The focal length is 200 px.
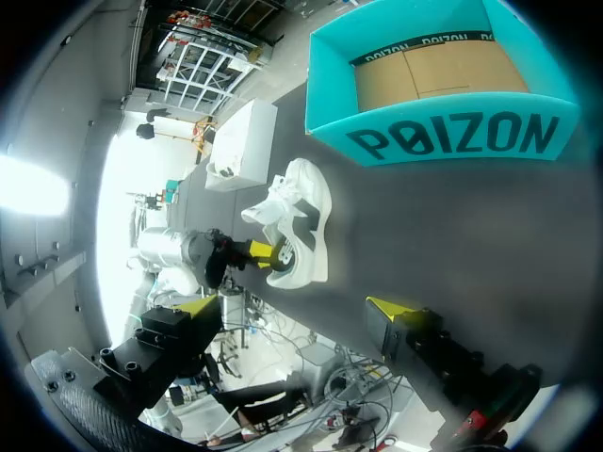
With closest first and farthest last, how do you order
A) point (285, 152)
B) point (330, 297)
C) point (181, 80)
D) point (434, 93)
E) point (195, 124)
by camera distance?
point (434, 93) < point (330, 297) < point (285, 152) < point (181, 80) < point (195, 124)

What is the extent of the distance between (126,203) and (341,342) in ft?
6.212

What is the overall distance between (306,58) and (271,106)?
2.053 meters

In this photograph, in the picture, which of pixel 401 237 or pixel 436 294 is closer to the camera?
pixel 436 294

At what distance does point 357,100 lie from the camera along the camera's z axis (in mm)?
355

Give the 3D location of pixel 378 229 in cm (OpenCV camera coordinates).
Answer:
(14.8, 0.2, 33.4)

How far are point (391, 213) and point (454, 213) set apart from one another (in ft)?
0.374

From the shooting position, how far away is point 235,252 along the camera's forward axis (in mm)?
394

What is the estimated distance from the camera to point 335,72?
310mm

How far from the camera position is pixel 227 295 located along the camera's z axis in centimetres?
198.0

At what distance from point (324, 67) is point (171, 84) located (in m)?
4.607

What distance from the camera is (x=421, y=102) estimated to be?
137mm

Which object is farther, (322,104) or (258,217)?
(258,217)

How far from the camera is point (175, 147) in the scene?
156.66 inches

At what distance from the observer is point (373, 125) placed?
0.207 m

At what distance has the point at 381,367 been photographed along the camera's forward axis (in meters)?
0.829

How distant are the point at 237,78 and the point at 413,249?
427.8 centimetres

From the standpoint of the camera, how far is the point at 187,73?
278.9cm

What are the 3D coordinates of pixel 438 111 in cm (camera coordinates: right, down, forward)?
(14.9, -12.1, 13.9)

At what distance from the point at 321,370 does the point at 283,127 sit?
48.29 inches

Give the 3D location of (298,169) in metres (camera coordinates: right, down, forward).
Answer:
(0.007, -0.127, 0.421)

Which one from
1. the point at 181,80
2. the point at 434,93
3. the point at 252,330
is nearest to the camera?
the point at 434,93
